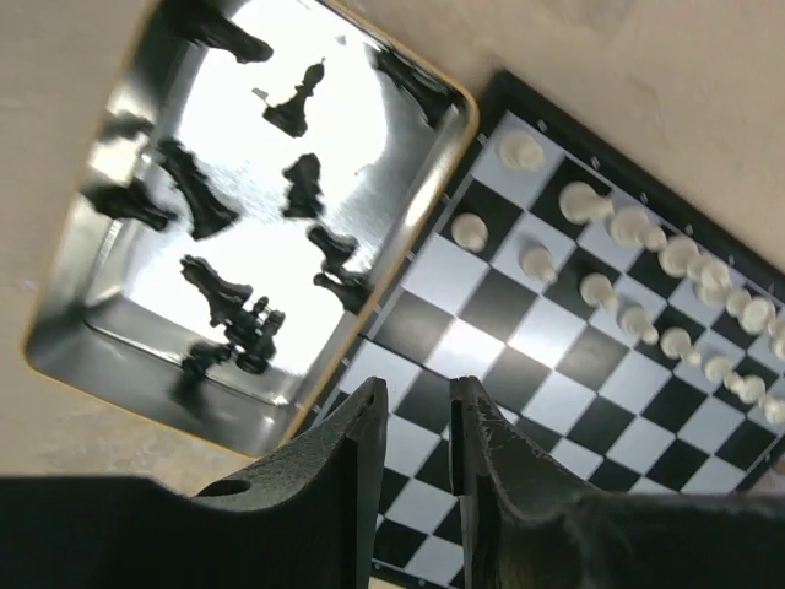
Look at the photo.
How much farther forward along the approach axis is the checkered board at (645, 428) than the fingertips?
7.1 centimetres
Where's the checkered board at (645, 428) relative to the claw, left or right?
right
